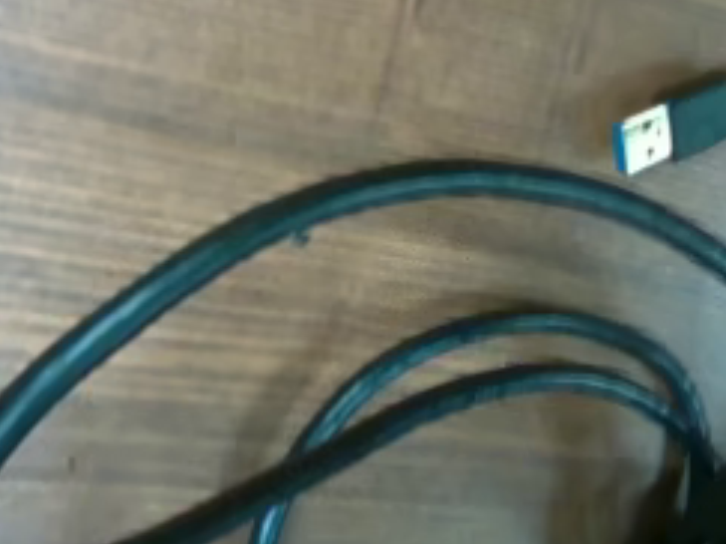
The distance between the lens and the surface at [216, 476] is 20.2 cm.
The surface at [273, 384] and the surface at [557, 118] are 8.0 cm apart.
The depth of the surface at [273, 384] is 20.1 cm.
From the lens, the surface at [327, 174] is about 19.5 cm away.
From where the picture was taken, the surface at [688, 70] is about 20.6 cm away.
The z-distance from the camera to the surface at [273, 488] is 20.2 cm.
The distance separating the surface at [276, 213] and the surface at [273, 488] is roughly 5.5 cm.
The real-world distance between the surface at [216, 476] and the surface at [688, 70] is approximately 13.1 cm.
